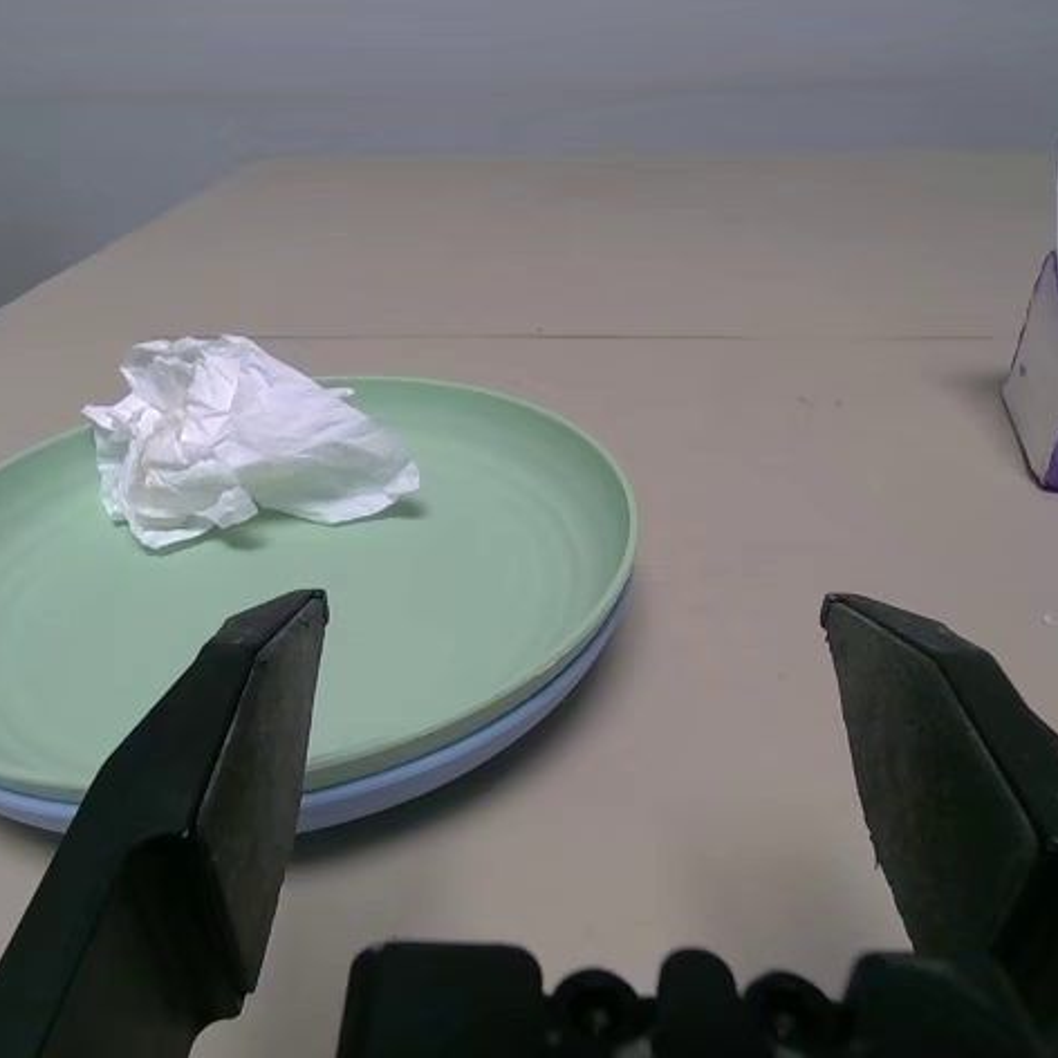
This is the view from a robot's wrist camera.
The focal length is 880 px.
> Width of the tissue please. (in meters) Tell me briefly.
The width across the tissue works out to 0.053 metres.
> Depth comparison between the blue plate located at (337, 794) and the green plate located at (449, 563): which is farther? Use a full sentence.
In terms of distance to the camera, between the blue plate located at (337, 794) and the green plate located at (449, 563) the larger belongs to the green plate.
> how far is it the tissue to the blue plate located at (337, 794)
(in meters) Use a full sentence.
The real-world distance between the tissue and the blue plate located at (337, 794) is approximately 0.125 metres.
